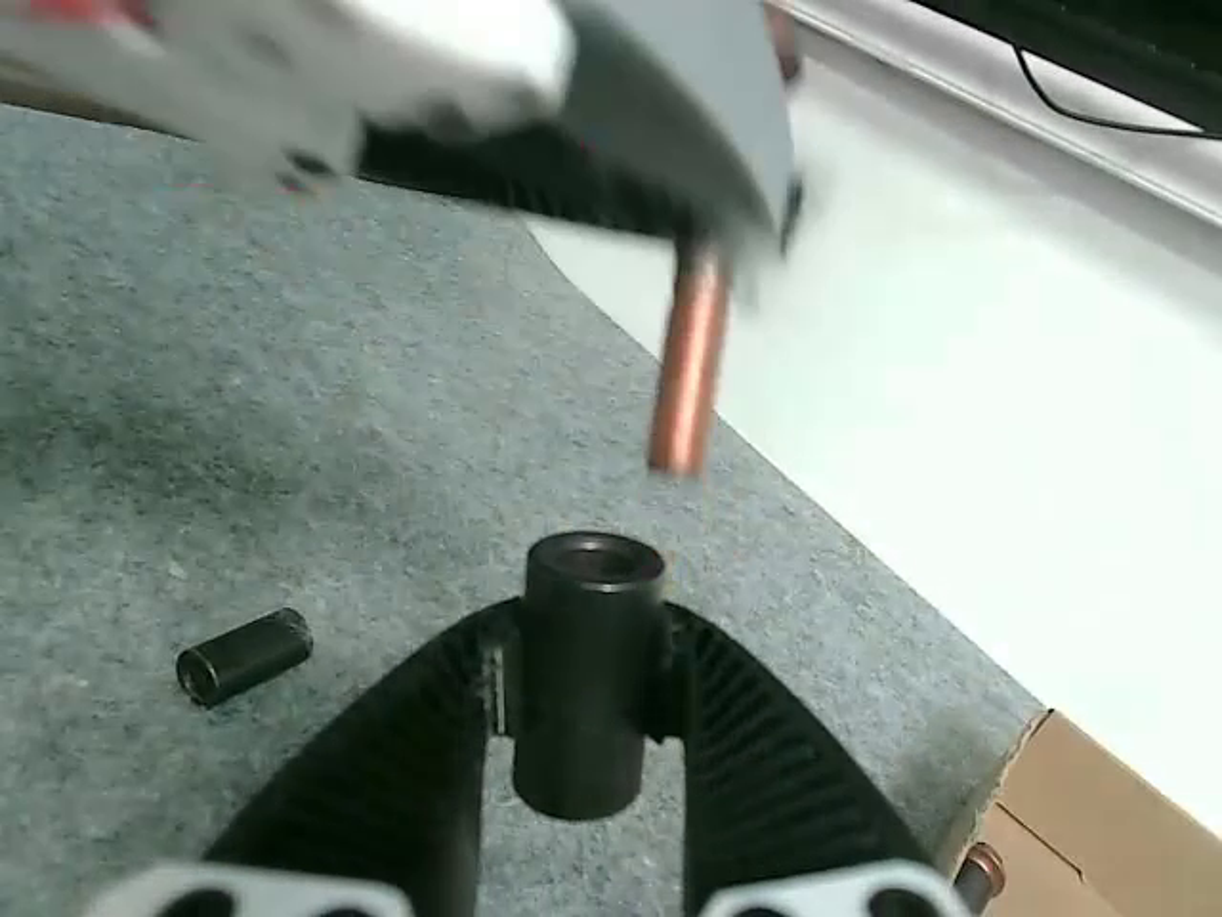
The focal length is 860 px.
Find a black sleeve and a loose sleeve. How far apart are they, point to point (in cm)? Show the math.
Black sleeve: pixel (589, 677), depth: about 11.3 cm
Loose sleeve: pixel (241, 656), depth: about 24.7 cm
Offset across the image: about 10.9 cm
Depth offset = 24.7 - 11.3 = 13.4 cm
Distance = sqrt(offset across the image^2 + depth offset^2) = sqrt(10.9^2 + 13.4^2) = 17.3 cm
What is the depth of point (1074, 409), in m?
0.443
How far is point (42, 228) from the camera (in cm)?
39.9
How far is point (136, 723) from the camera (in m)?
0.230
